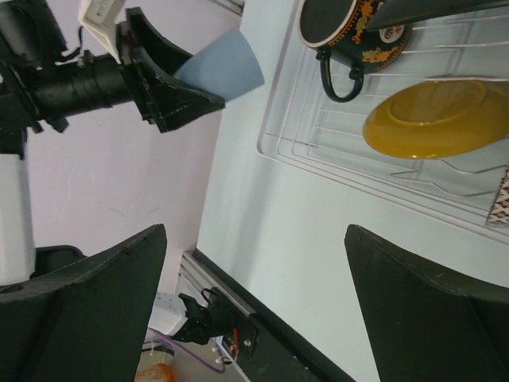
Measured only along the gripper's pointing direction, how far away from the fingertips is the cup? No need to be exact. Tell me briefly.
That'd be 271 millimeters.

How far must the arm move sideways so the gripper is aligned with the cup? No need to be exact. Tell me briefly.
40 millimeters left.

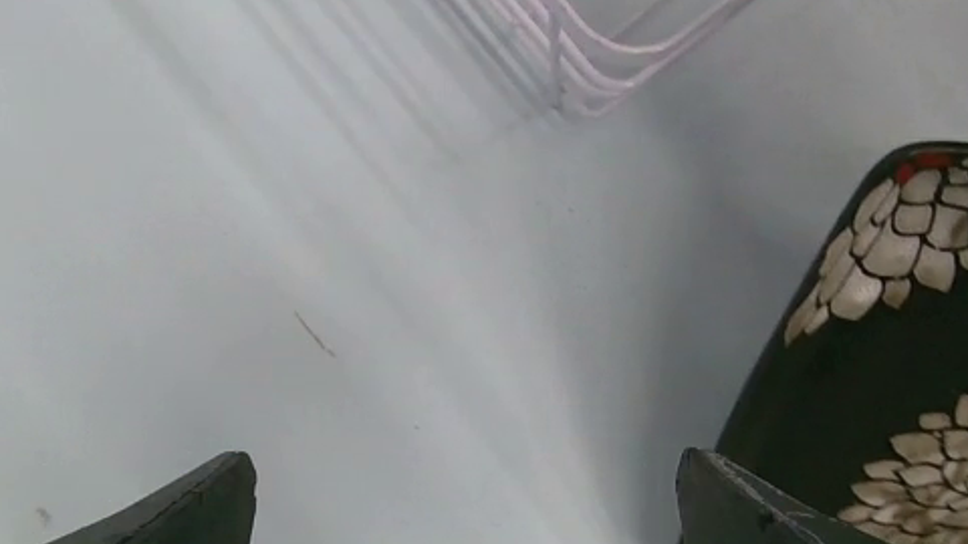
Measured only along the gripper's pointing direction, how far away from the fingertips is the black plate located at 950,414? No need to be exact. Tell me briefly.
That'd be 85 millimeters.

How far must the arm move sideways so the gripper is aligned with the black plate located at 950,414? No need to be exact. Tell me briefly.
172 millimeters right.

